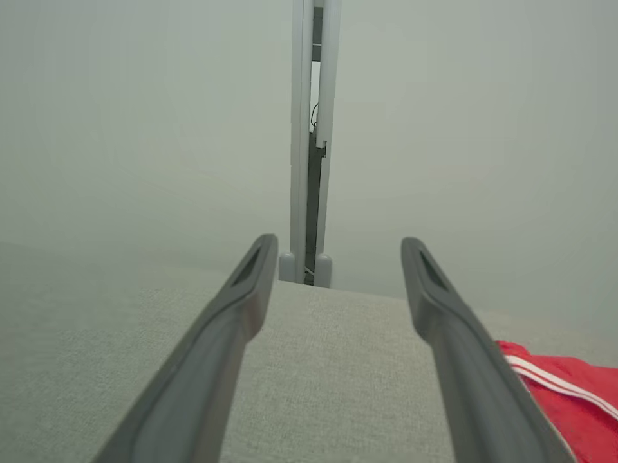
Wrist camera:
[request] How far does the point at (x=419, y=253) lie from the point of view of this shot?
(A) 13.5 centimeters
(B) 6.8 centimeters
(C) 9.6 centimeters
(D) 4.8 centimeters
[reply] (C)
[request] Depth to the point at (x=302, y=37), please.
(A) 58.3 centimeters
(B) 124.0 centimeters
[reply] (A)
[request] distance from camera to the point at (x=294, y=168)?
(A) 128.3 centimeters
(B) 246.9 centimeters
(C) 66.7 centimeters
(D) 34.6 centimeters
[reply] (C)
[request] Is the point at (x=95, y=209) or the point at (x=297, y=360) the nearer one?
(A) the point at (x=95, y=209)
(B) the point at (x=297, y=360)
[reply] (B)
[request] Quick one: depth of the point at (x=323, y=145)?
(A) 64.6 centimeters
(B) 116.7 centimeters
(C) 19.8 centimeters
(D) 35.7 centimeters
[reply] (A)
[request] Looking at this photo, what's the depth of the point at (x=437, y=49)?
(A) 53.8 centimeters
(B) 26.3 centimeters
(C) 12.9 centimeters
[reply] (A)
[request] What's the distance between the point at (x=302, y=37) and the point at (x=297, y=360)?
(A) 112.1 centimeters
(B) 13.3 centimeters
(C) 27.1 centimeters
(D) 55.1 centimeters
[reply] (D)
